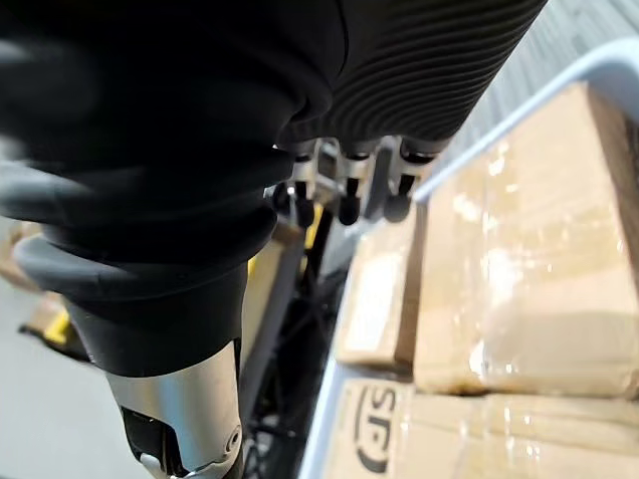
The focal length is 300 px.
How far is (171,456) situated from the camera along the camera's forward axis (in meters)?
0.080

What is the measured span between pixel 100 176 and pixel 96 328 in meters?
0.034

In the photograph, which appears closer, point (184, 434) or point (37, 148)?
point (37, 148)

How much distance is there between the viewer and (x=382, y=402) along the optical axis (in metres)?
0.242

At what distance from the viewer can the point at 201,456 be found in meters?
0.086

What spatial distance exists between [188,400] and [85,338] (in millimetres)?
29

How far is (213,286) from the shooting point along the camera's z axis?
66 mm

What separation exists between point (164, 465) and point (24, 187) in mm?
78

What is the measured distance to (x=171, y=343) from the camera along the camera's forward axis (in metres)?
0.067

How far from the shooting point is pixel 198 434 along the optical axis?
0.269 ft

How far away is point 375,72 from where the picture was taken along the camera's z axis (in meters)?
0.069

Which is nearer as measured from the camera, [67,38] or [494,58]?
[67,38]

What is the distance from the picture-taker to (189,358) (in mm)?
71

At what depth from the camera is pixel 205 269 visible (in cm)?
5.7

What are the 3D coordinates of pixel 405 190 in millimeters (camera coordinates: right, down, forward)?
(38, -21, 135)

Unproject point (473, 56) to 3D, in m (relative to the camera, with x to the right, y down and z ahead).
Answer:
(0.033, -0.039, 0.067)

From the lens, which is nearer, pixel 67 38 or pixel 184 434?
pixel 67 38

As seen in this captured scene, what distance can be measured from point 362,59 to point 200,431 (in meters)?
0.102

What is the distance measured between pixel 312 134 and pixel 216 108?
50 millimetres

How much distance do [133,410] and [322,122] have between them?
0.091 meters

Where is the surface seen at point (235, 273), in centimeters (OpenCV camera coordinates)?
(-1.9, 0.8, 7.0)
